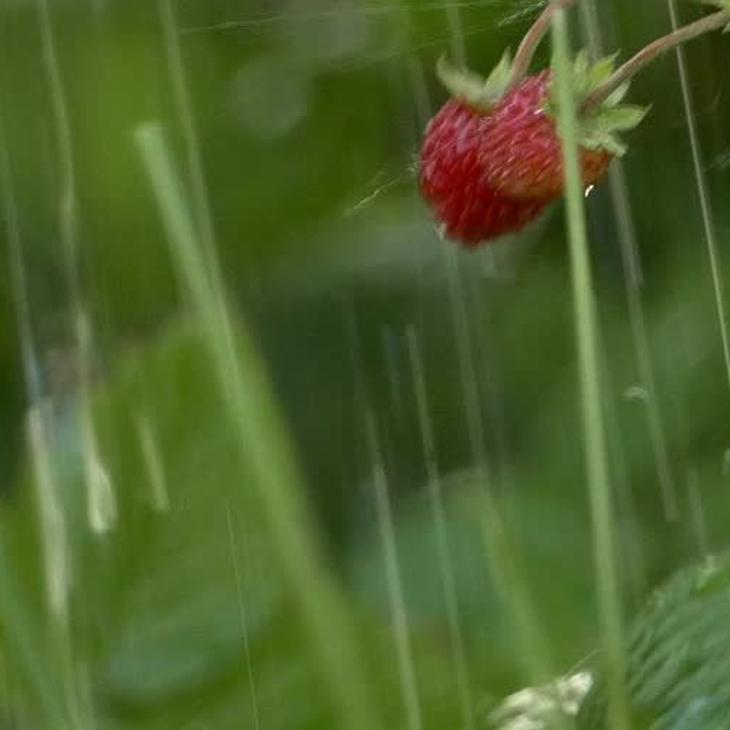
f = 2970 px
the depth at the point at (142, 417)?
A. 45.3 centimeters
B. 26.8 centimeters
B

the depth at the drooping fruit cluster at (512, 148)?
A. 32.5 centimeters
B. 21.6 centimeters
B

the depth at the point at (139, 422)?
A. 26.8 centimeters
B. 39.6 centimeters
A

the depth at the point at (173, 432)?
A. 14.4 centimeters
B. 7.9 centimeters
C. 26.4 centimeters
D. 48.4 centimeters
C

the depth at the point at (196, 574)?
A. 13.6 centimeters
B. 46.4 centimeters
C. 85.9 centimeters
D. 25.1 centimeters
D

